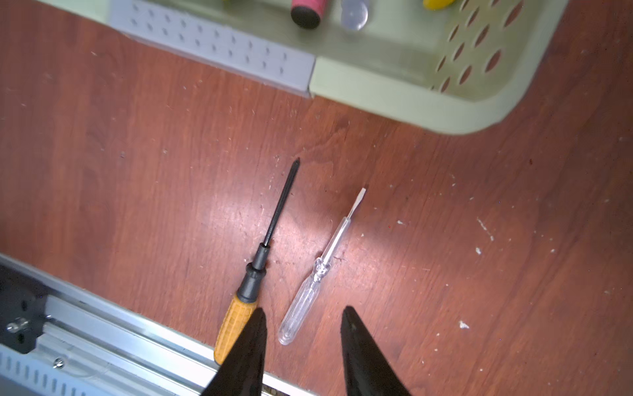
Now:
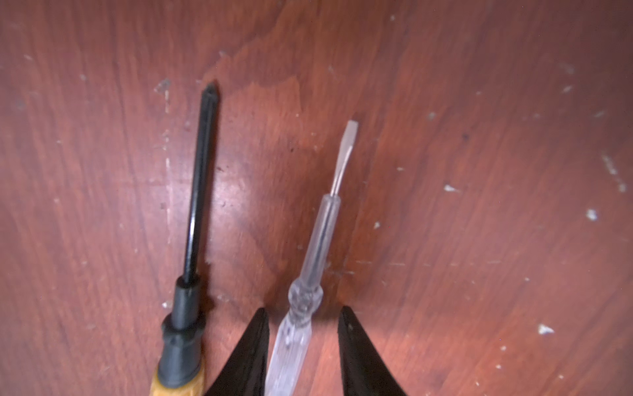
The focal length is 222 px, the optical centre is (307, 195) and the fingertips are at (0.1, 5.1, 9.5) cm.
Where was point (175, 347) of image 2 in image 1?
[251, 279]
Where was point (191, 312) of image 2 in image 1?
[263, 262]
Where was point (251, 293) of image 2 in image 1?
[291, 261]
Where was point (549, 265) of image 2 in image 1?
[459, 278]
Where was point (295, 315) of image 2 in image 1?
[313, 278]
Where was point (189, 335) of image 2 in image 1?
[259, 274]
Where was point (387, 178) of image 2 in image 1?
[368, 211]
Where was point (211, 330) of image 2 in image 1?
[265, 281]
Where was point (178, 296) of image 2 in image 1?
[260, 251]
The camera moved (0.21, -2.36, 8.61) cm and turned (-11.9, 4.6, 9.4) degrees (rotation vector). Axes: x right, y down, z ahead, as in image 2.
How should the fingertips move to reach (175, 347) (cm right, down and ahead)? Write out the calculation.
Same point in image 1: (251, 279)
Lens distortion: small
Without the rotation = (251, 279) rotated by (11.9, -4.6, -9.4) degrees = (246, 240)
Disparity in y = 240 - 347 = -107 px
Pixels from centre = 240 - 195 = 45 px
Depth = (focal length * move down - pixels from centre * move ahead) / disparity = (222 * (-2.36) - 45 * 8.61) / (-107) = (-523.92 - 387.45) / (-107) = -911.37 / (-107) = 8.5 cm
Right of the camera ≈ -5.1 cm
Down from the camera ≈ 5.5 cm
From the fingertips = (right, down, depth) - fingertips = (-5.1, 5.5, 8.5) - (0.1, 5.1, 9.5) = (-5.2, 0.4, -1.0) cm
Would closing now pinch that exact spot? no
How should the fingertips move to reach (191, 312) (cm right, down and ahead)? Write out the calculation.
Same point in image 1: (263, 262)
Lens distortion: small
Without the rotation = (263, 262) rotated by (11.9, -4.6, -9.4) degrees = (254, 222)
Disparity in y = 222 - 312 = -90 px
Pixels from centre = 222 - 195 = 27 px
Depth = (focal length * move down - pixels from centre * move ahead) / disparity = (222 * (-2.36) - 27 * 8.61) / (-90) = (-523.92 - 232.47) / (-90) = -756.39 / (-90) = 8.4 cm
Right of the camera ≈ -4.4 cm
Down from the camera ≈ 4.1 cm
From the fingertips = (right, down, depth) - fingertips = (-4.4, 4.1, 8.4) - (0.1, 5.1, 9.5) = (-4.5, -1.0, -1.1) cm
Would closing now pinch that exact spot? maybe
